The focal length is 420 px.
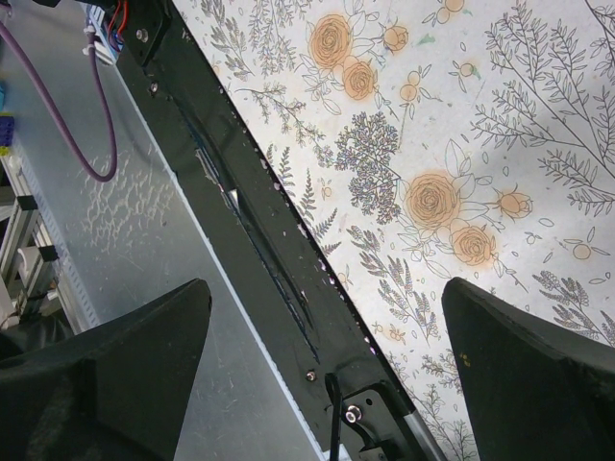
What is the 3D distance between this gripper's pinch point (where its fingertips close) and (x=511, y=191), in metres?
0.17

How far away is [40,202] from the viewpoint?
2.471 feet

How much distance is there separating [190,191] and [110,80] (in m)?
0.20

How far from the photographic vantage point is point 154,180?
505mm

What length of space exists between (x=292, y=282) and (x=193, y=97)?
0.22 metres

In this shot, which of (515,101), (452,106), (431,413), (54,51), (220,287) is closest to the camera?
(515,101)

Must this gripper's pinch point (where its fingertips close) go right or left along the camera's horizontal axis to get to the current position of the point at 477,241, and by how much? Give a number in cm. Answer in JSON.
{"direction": "right", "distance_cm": 10.7}

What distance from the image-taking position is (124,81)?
51.1 centimetres

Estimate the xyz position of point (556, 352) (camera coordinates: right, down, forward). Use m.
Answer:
(0.048, 0.024, 0.077)

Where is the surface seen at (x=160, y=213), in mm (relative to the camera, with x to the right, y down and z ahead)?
(-175, -20, 507)

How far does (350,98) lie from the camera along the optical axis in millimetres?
319

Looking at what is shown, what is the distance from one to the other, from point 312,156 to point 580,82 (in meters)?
0.20

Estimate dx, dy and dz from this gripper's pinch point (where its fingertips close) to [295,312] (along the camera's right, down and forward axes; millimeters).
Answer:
(-18, 57, 242)

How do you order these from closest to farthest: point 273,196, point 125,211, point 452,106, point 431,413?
point 452,106 < point 431,413 < point 273,196 < point 125,211

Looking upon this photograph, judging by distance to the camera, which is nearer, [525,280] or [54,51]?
[525,280]

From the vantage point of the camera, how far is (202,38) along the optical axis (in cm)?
41.4

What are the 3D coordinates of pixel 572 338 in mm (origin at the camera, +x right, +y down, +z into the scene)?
(57, 23, 86)

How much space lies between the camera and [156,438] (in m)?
0.10

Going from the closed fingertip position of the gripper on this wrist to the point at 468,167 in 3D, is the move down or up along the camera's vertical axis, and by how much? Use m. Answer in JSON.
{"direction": "up", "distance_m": 0.062}

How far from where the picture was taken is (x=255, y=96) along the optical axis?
15.03 inches

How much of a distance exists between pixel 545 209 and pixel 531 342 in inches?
7.52

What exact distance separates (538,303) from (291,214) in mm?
210

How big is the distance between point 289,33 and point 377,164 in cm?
13.6

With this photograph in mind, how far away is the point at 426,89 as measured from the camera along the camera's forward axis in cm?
28.0

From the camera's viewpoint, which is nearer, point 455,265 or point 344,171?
point 455,265

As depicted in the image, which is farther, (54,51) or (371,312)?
(54,51)

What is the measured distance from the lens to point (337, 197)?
1.118 feet
